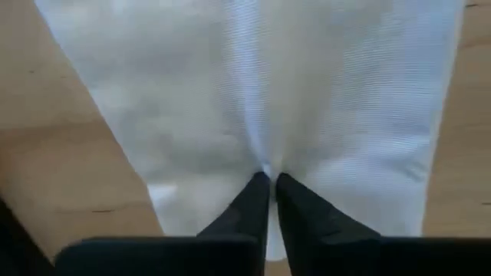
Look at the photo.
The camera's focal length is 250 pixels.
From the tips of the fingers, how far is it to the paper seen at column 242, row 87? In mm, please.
44 mm

